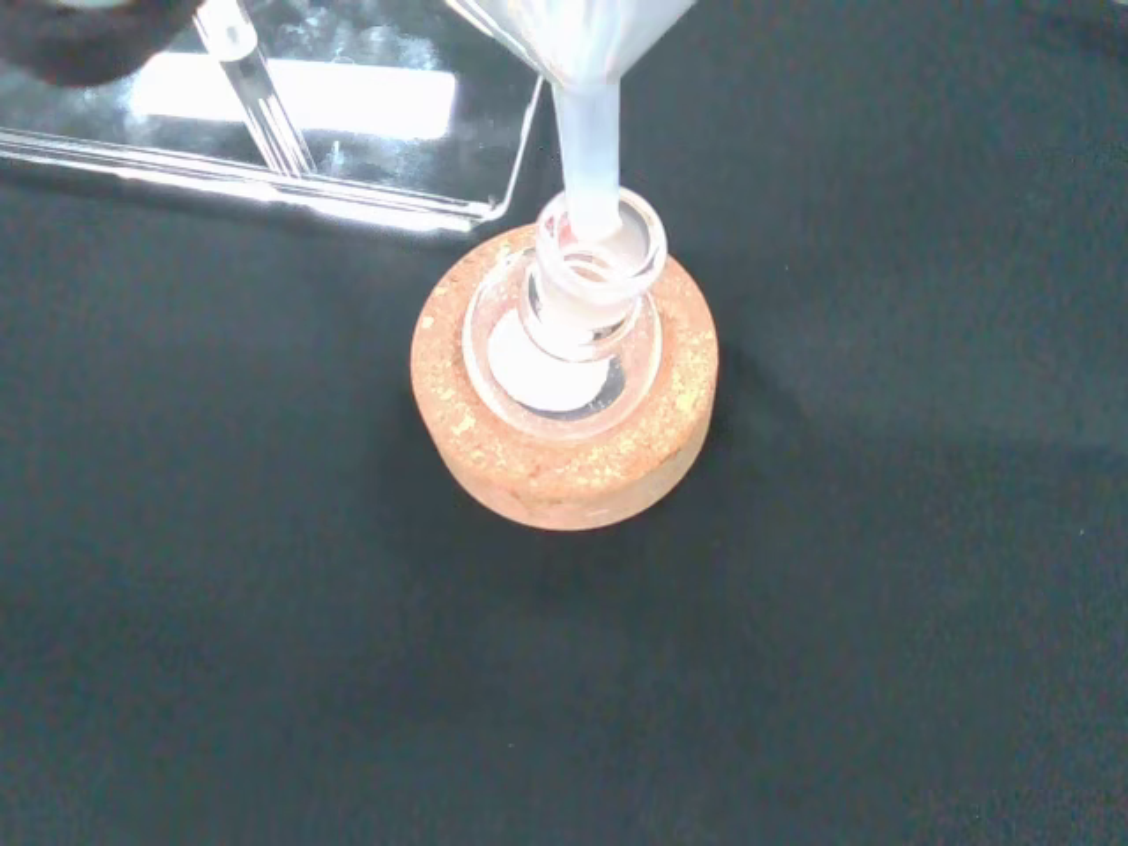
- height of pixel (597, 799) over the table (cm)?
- 0.0 centimeters
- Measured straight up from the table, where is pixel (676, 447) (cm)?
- 3.0 centimeters
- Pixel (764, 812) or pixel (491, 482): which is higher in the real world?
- Pixel (491, 482)
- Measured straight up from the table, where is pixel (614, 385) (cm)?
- 3.2 centimeters
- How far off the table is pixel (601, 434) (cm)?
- 3.0 centimeters
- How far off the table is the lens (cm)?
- 27.7 centimeters
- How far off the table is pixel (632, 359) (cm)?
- 3.3 centimeters
